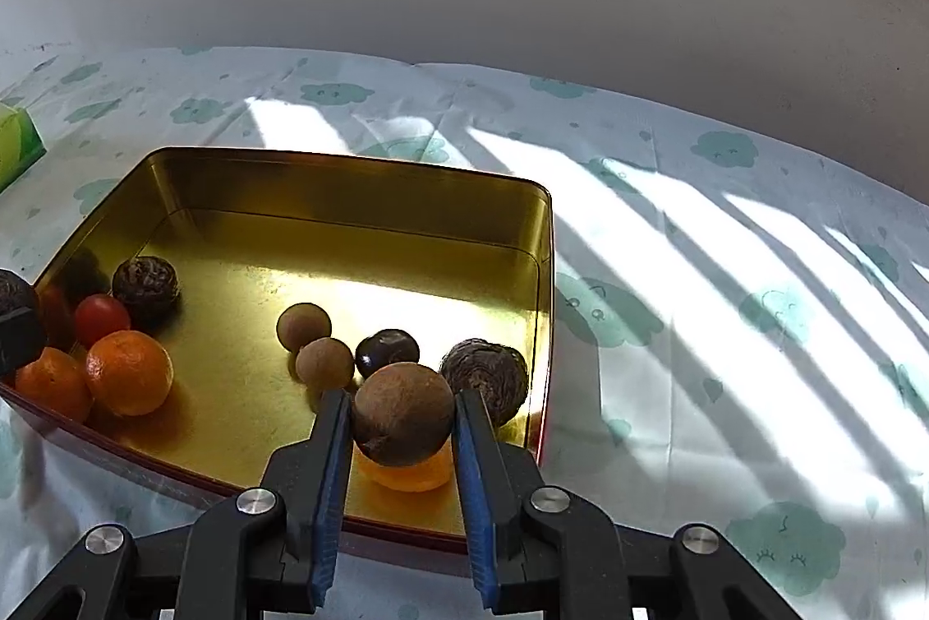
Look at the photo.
width of the round brown fruit at pixel 406,401 in scene = 2.2 cm.
camera proximity the orange at pixel 127,368 vs the round brown fruit at pixel 406,401 = The round brown fruit.
the small brown longan at pixel 324,364 distance from viewpoint = 20.8 cm.
